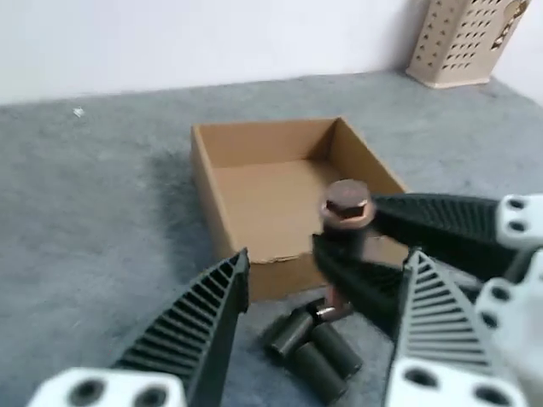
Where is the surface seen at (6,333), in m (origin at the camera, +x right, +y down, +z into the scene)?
(-0.161, 0.079, 0.234)

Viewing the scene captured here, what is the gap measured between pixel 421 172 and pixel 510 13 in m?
0.454

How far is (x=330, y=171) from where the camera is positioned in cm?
39.9

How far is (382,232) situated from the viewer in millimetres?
154

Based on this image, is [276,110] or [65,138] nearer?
[65,138]

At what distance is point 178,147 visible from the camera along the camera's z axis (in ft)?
1.314

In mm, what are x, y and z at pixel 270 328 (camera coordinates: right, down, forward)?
(-1, 85, 260)

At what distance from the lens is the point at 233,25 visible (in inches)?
19.46

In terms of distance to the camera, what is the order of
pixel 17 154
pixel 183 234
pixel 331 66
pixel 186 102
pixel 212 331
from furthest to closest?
1. pixel 331 66
2. pixel 186 102
3. pixel 17 154
4. pixel 183 234
5. pixel 212 331

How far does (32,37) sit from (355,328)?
0.416 metres

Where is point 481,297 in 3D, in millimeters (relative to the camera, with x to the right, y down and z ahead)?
(57, 25, 104)

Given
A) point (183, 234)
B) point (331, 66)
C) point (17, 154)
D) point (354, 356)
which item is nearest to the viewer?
point (354, 356)

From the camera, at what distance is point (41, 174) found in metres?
0.340

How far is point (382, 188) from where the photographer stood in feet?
1.048

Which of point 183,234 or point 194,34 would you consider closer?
point 183,234

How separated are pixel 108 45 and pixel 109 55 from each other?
11mm

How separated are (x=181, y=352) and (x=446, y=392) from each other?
54 mm

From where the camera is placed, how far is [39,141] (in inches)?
14.70

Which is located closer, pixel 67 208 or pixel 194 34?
pixel 67 208

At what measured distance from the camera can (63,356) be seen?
22.9 cm

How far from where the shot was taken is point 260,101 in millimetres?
506

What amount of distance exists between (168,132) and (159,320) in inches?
13.90

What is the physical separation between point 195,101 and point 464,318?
43.9 cm
